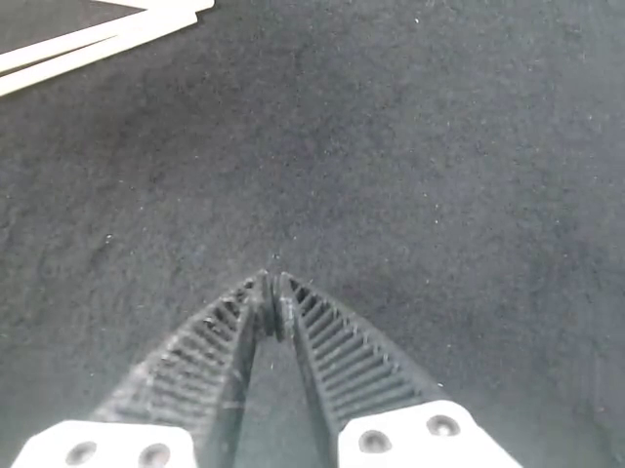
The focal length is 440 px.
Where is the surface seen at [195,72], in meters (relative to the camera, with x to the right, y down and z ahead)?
(-0.048, -0.067, 0.192)

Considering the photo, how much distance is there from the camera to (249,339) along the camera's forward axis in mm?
111

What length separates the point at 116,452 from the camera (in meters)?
0.072

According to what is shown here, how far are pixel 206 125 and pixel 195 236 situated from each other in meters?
0.048

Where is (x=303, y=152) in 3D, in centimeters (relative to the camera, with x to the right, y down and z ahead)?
(-0.2, -3.2, 18.6)

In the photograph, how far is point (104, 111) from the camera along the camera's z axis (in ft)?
0.600

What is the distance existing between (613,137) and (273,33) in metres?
0.160

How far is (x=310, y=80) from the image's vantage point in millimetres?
195

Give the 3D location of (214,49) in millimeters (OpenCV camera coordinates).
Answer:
(-41, -78, 195)

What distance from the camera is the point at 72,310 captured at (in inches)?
6.34

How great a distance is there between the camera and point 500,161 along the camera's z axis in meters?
0.192

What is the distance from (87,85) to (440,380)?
184 mm

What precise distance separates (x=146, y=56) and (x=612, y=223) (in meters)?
0.211

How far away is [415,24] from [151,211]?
0.480 feet

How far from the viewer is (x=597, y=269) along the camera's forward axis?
18.2 centimetres

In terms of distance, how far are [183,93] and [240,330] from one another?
0.398 ft

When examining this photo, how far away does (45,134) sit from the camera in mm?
178

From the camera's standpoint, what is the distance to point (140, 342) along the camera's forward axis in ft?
0.525
